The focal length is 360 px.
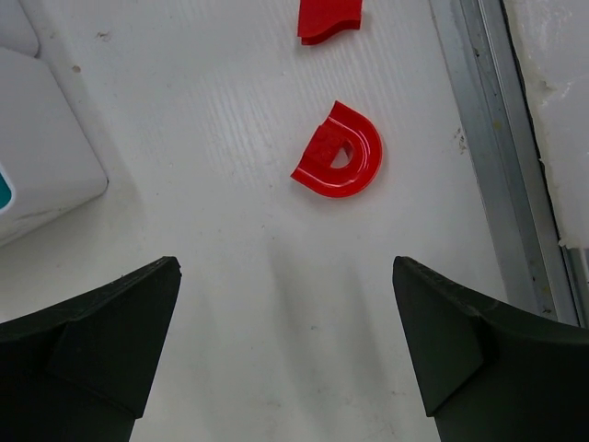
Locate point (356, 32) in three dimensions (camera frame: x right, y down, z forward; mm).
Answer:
(32, -105, 195)

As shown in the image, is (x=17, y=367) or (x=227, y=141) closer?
(x=17, y=367)

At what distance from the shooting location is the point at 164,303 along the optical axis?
13.6 centimetres

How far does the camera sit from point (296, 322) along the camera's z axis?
231 mm

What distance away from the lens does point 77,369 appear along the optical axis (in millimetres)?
83

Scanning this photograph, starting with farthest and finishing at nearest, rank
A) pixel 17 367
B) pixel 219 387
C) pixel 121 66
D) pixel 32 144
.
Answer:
pixel 219 387
pixel 121 66
pixel 32 144
pixel 17 367

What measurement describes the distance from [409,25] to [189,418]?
0.289 meters

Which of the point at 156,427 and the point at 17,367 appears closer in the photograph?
the point at 17,367

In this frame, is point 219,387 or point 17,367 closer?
point 17,367

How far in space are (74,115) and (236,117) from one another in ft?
0.348

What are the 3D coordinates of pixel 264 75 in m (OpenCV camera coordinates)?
(-0.019, -0.086, 0.206)

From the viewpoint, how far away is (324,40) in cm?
19.8

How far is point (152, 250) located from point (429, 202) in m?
0.176

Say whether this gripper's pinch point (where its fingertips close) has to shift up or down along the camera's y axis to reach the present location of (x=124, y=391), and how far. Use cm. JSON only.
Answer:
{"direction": "down", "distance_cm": 3.3}

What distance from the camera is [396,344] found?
22.3 centimetres

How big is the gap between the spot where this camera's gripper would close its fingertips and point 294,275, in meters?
0.077

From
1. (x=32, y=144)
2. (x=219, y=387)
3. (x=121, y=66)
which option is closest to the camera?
(x=32, y=144)

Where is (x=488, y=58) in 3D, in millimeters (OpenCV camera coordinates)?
(101, -88, 188)

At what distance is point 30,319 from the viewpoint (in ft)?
0.278

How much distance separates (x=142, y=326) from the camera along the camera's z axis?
11.7 centimetres

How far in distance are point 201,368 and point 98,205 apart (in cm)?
13.0

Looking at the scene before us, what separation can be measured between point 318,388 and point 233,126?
17.6 cm

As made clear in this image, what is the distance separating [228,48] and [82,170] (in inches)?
4.42

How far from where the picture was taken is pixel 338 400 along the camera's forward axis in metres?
0.236

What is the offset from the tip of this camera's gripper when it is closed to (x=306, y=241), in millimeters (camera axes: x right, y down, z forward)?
(12, -7, 71)

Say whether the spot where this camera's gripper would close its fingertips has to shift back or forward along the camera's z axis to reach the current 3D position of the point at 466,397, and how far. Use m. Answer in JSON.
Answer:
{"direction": "back", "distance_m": 0.062}

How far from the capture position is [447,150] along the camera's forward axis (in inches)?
7.82
